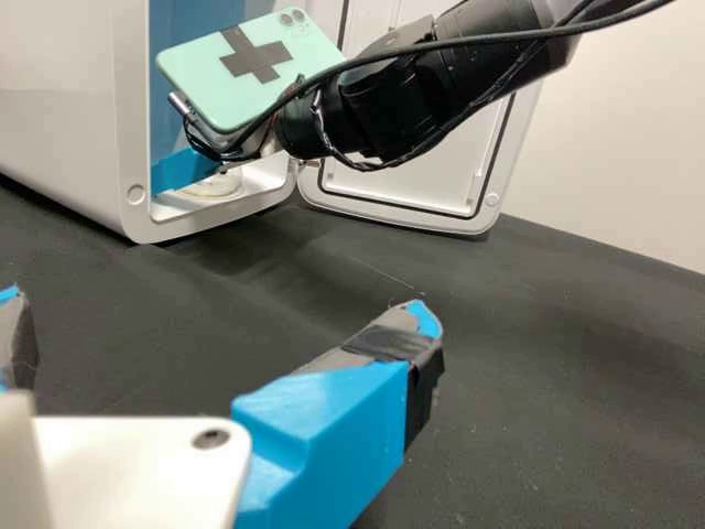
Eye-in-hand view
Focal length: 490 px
Prompt: Nearer to camera: the point at x=174, y=409, or the point at x=378, y=234?
Response: point at x=174, y=409

Prompt: Nearer to camera: the point at x=556, y=273, or the point at x=169, y=247?
Response: point at x=169, y=247

Prompt: distance from camera to the point at x=253, y=198? Report lengths in centimetres. Number only.
Response: 57.6

Prompt: Please estimate how far the point at x=174, y=409 lies from the point at x=253, y=198. Report lengths in centimetres. Number only.
Response: 32.7

Prompt: Please tell me the depth of the point at x=489, y=151 as seen from the camera. Report lengths in centimetres. Number only.
Response: 60.1

Prompt: The point at x=284, y=234 — depth? Report lengths in centimetres. Number only.
Response: 55.3

Prompt: How far would I have to move to get from the point at x=169, y=247 to the point at x=378, y=234 in a straight line? Report lengths in centimetres. Number only.
Response: 24.7

